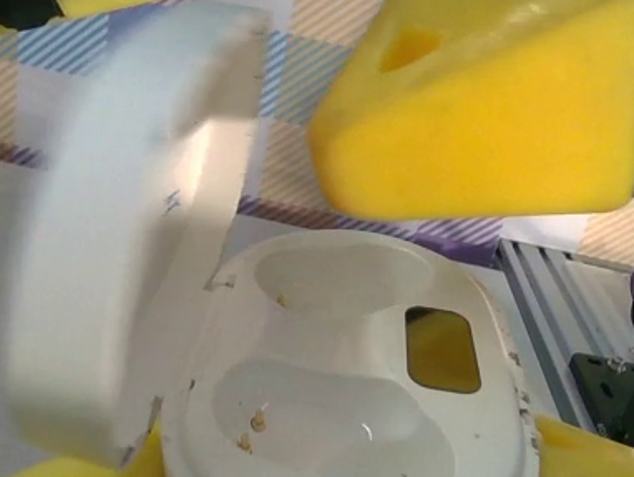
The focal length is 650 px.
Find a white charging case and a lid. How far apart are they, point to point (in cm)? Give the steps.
White charging case: at (337, 471), depth ~ 6.3 cm
Lid: at (130, 208), depth ~ 5.5 cm
Offset in the image plane ~ 3.1 cm
Depth offset = 6.3 - 5.5 = 0.8 cm
Distance = sqrt(offset in the image plane**2 + depth offset**2) = sqrt(3.1**2 + 0.8**2) = 3.2 cm
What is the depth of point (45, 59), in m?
0.653
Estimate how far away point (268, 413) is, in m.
0.067
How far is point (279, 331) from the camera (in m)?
0.075
